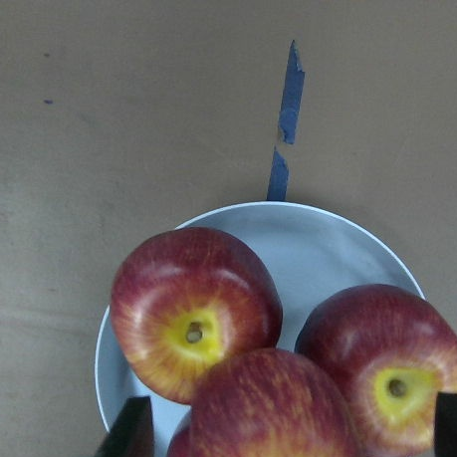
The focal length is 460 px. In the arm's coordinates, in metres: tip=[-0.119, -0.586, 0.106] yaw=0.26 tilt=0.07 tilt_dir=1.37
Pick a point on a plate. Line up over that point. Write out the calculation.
Plate: at (316, 253)
Spot straight below the gripper: (290, 405)
Offset right in the image ~ 0.023 m
Offset up in the image ~ 0.045 m
Image right, in the arm's axes = (cos(yaw), sin(yaw)) = (cos(0.26), sin(0.26)) = (0.966, 0.257)
Image up, in the arm's axes = (-sin(yaw), cos(yaw)) = (-0.257, 0.966)
Move = offset right * image right + offset up * image up = 0.023 * (0.966, 0.257) + 0.045 * (-0.257, 0.966) = (0.011, 0.049) m
Target = tip + move = (-0.119, -0.586) + (0.011, 0.049) = (-0.108, -0.537) m
Distance to move = sqrt(0.011**2 + 0.049**2) = 0.050 m
Lined up already (within 0.02 m)? 0.050 >= 0.02, so no
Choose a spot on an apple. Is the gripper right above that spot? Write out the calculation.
Apple: at (196, 303)
Spot straight below the gripper: (290, 405)
Offset right in the image ~ -0.035 m
Offset up in the image ~ 0.032 m
Image right, in the arm's axes = (cos(yaw), sin(yaw)) = (cos(0.26), sin(0.26)) = (0.966, 0.257)
Image up, in the arm's axes = (-sin(yaw), cos(yaw)) = (-0.257, 0.966)
Move = offset right * image right + offset up * image up = -0.035 * (0.966, 0.257) + 0.032 * (-0.257, 0.966) = (-0.042, 0.022) m
Target = tip + move = (-0.119, -0.586) + (-0.042, 0.022) = (-0.161, -0.564) m
Distance to move = sqrt((-0.042)**2 + 0.022**2) = 0.047 m
Lined up (within 0.02 m)? 0.047 >= 0.02, so no
